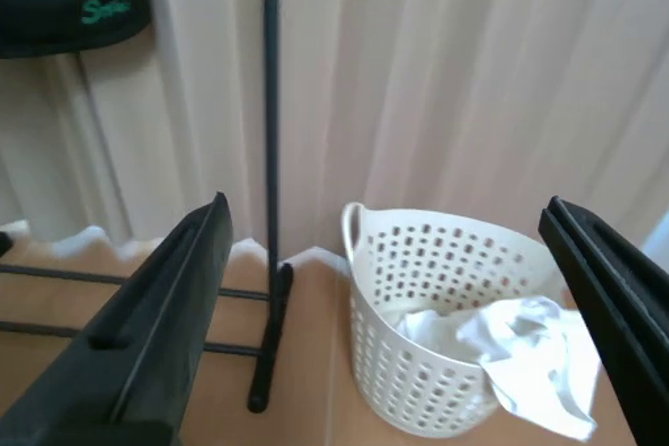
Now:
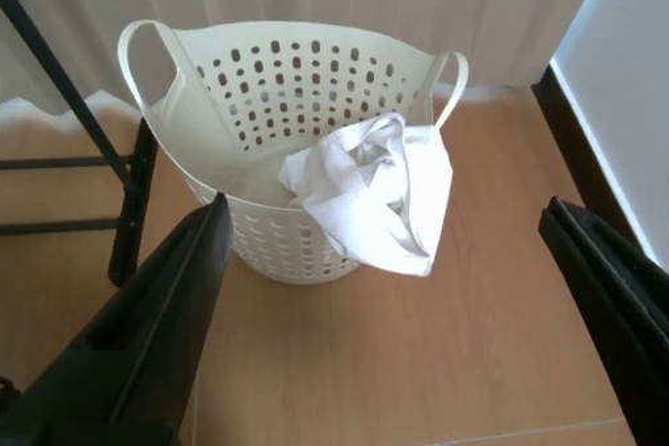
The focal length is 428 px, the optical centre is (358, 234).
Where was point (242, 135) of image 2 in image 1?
[377, 291]
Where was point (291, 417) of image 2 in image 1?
out of view
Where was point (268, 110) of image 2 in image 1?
[402, 275]
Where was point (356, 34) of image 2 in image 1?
[493, 228]
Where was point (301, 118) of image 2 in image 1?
[426, 285]
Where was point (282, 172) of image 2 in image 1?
[401, 327]
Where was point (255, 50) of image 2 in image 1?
[410, 229]
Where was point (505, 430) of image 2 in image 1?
out of view
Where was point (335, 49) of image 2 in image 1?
[472, 236]
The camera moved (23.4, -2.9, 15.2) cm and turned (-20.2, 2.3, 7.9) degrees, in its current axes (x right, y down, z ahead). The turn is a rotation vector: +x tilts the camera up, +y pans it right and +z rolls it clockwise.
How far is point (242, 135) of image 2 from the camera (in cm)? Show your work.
Match in image 1: (377, 291)
Lens distortion: small
Corrected for the turn = (377, 291) rotated by (20.2, -2.3, -7.9) degrees = (357, 137)
Parallax in x = 357 - 242 = 115 px
Pixels from centre = 357 - 358 = -1 px
Depth = (focal length × move right - pixels from centre × move ahead) / parallax = (428 × 23.4 - (-1) × 15.2) / 115 = (10015.2 - (-15.2)) / 115 = 10030.4 / 115 = 87.2 cm
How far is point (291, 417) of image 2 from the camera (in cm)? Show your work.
Match in image 1: out of view, so can't triangulate
Depth by eye ≈ 71.0 cm
